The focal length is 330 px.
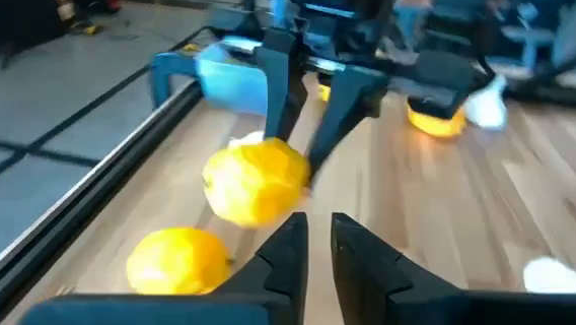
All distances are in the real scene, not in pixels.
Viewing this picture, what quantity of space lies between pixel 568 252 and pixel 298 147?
285mm

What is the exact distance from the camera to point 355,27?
21.0 cm

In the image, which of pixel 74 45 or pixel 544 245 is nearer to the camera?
pixel 544 245

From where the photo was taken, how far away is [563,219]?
0.328 metres

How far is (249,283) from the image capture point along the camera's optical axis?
6.0cm

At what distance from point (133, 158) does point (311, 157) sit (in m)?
0.212

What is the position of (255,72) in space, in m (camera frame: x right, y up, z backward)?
(-0.041, 0.111, -0.412)

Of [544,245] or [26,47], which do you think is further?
[26,47]

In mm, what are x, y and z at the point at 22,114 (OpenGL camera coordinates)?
(-1612, 293, -2008)

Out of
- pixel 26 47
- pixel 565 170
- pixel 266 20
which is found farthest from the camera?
pixel 26 47

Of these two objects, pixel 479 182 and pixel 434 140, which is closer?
pixel 479 182

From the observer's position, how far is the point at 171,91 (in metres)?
0.515

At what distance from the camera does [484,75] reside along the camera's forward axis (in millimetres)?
567

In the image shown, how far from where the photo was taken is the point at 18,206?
55.48 inches

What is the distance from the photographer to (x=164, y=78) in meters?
0.501

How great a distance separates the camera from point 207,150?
38.0 cm

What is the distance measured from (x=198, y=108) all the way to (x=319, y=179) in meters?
0.211

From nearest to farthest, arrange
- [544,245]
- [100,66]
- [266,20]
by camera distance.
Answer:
1. [266,20]
2. [544,245]
3. [100,66]

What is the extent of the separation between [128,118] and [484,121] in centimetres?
205.1

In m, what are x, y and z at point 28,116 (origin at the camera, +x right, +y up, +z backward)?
(-1.570, 0.280, -2.001)

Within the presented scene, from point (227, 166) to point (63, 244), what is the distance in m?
0.172

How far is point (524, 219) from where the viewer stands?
324mm

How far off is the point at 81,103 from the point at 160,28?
166.7 cm
